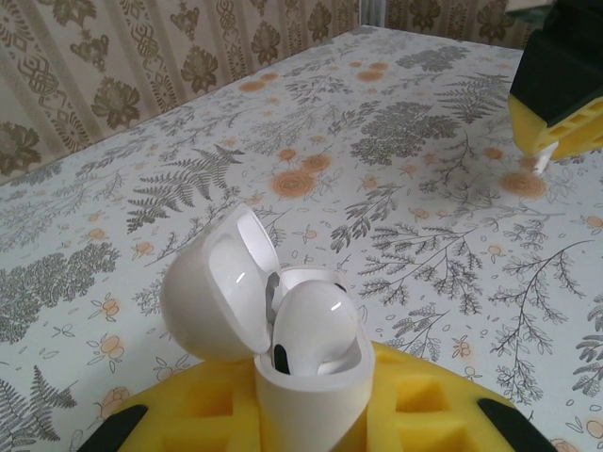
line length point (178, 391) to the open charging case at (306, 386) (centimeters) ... 2.6
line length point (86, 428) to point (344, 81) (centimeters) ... 51.5
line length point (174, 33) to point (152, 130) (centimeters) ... 15.8
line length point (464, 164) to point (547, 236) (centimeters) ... 11.3
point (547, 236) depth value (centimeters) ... 29.4
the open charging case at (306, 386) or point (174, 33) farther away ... point (174, 33)
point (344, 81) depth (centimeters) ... 55.3
